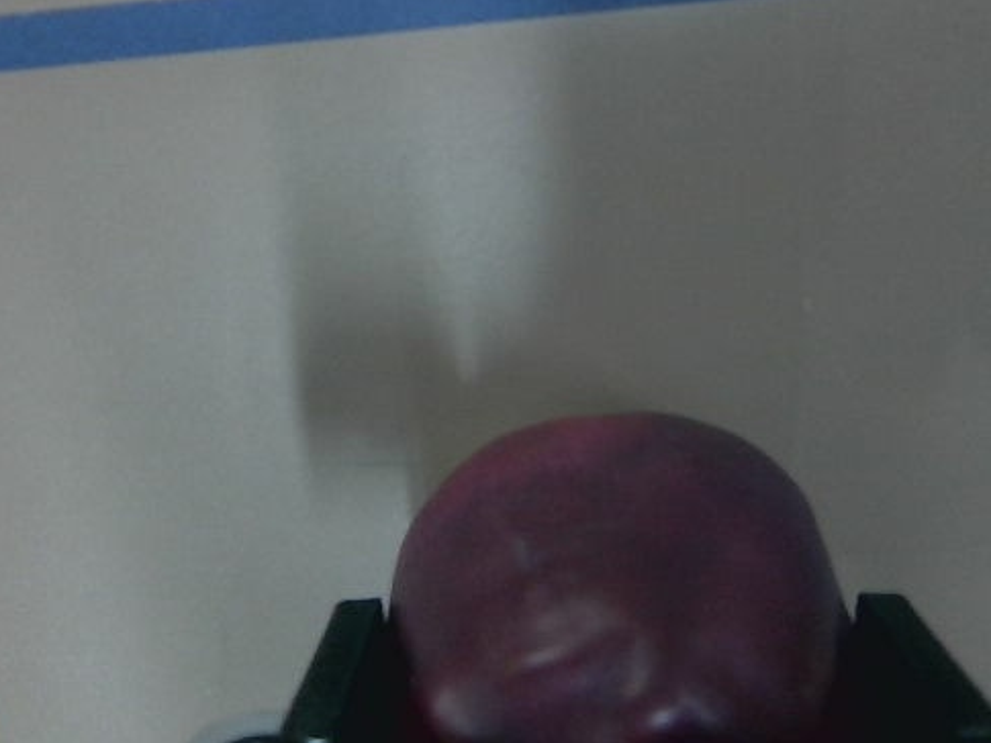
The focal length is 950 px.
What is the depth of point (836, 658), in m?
0.142
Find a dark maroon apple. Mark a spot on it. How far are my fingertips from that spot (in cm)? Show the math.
Where the fingertips would meet: pixel (616, 632), depth ≈ 16.0 cm
Dark maroon apple: pixel (616, 601), depth ≈ 13.1 cm
Ahead = object depth − fingertip depth = 13.1 − 16.0 = -2.9 cm
Right of the fingertips ≈ -0.2 cm
Down from the fingertips ≈ -1.5 cm
Straight-line distance = √(ahead² + right² + down²) = √((-2.9)² + (-0.2)² + (-1.5)²) = 3.3 cm
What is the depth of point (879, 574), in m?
0.181
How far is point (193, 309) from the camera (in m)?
0.176
